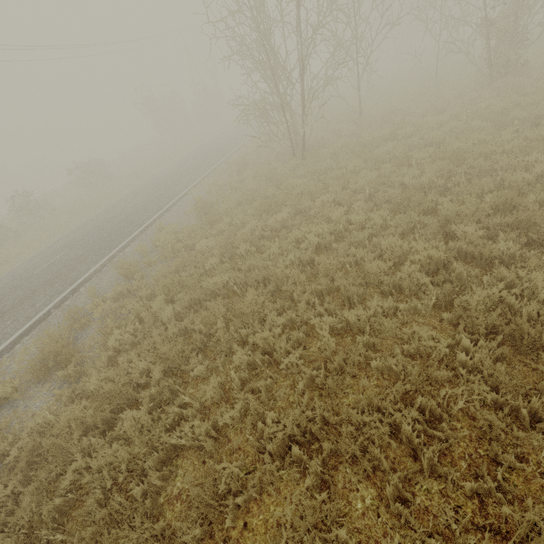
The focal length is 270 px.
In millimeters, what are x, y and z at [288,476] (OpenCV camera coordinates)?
(208, 2569, 3418)

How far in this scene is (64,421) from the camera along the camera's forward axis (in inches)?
178

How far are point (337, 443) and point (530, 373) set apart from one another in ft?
8.66

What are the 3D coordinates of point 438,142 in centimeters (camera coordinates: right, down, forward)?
(588, -459, 962)

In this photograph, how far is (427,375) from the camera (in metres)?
3.62

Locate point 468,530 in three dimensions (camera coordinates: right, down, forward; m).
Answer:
(1.89, 2.49, 2.62)

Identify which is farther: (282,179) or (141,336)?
(282,179)

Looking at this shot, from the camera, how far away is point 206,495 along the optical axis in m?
3.30

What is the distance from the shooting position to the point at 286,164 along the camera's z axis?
42.3 ft

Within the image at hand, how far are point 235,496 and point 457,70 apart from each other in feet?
77.1

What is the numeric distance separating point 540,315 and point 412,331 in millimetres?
1682

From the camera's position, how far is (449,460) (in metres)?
3.06

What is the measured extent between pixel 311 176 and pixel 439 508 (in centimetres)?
1035

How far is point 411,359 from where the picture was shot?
4102 mm

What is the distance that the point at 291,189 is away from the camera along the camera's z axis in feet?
31.6

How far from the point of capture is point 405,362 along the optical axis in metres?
3.81

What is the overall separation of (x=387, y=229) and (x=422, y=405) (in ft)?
14.7

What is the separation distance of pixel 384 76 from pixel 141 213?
25869 mm

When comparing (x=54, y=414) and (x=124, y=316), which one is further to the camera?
(x=124, y=316)

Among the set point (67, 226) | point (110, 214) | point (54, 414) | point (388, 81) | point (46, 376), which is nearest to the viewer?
point (54, 414)

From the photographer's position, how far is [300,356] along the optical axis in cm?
463

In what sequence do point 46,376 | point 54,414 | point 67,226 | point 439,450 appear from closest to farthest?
1. point 439,450
2. point 54,414
3. point 46,376
4. point 67,226

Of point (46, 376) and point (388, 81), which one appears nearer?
point (46, 376)
